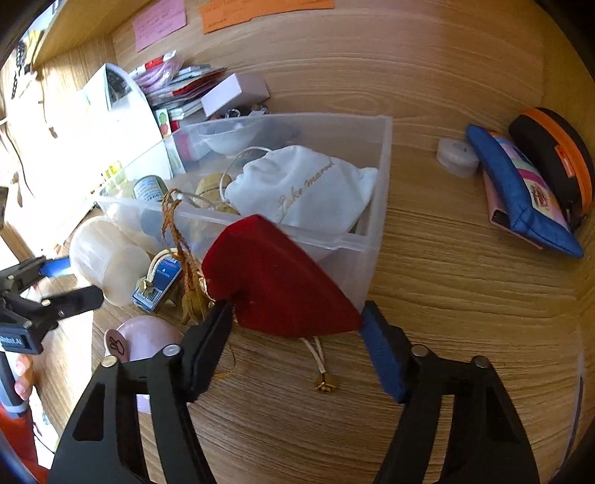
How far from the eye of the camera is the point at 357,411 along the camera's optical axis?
0.320 ft

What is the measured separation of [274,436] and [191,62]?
0.487 meters

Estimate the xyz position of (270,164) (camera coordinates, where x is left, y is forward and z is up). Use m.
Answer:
(0.019, 0.176, 0.067)

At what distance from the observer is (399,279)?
0.495ft

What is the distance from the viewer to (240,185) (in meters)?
0.169

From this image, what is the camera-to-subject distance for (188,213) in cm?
10.5

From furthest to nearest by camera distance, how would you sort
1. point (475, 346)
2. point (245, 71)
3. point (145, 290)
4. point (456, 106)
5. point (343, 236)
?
point (245, 71) > point (456, 106) > point (145, 290) > point (475, 346) > point (343, 236)

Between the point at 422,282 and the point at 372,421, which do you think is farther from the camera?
the point at 422,282

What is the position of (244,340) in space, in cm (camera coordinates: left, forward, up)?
(3.1, 13.5, -5.8)

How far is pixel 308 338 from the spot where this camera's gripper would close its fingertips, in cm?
1.9

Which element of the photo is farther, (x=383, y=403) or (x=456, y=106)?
(x=456, y=106)

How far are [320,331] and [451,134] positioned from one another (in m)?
0.324

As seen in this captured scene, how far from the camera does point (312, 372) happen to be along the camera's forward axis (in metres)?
0.117

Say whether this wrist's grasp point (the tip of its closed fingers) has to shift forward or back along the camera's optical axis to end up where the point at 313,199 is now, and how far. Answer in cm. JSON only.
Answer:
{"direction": "forward", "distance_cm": 2.4}

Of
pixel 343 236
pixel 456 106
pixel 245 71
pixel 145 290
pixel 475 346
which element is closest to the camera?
pixel 343 236

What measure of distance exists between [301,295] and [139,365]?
72 mm

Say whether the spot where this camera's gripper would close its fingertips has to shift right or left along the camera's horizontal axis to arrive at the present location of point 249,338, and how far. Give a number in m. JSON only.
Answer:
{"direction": "left", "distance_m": 0.029}

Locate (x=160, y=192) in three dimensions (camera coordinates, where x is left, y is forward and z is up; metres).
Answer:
(0.128, 0.189, 0.053)

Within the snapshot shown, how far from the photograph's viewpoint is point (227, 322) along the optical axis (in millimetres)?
101

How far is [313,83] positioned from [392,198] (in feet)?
0.669

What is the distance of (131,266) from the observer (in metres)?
0.144

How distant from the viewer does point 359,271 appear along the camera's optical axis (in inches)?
3.30

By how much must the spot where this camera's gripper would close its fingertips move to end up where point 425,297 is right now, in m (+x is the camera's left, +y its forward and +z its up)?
(-0.090, 0.009, 0.003)

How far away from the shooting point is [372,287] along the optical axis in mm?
150

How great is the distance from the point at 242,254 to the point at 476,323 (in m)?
0.156

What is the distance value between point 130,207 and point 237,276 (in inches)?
4.14

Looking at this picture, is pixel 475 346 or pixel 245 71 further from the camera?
pixel 245 71
